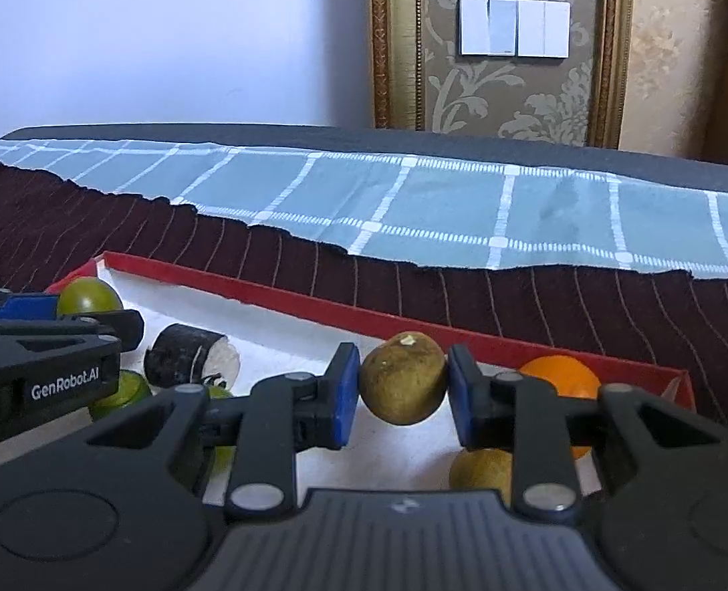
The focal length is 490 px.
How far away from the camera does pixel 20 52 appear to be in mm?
744

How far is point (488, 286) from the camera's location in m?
0.281

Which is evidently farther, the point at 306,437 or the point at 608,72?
the point at 608,72

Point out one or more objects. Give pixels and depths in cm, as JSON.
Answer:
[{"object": "checked blue cloth", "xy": [487, 210], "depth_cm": 36.5}]

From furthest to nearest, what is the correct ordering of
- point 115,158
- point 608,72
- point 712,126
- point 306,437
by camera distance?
point 712,126 → point 608,72 → point 115,158 → point 306,437

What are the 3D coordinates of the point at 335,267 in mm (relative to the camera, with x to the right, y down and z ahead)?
(-18, -17, 311)

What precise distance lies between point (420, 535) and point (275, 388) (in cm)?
4.8

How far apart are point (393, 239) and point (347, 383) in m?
0.236

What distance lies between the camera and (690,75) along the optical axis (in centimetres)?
70.2

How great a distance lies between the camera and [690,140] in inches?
30.45

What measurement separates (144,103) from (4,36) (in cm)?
38.6

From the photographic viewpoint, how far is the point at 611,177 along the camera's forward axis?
0.382m

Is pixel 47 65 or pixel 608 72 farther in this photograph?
pixel 47 65

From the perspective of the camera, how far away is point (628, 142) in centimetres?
78.5

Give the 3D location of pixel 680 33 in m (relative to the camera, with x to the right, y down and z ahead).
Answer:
(0.560, -0.452, 0.661)

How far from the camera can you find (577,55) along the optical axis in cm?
66.1

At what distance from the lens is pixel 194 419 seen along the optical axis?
3.20 inches

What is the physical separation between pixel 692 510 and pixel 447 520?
0.032m
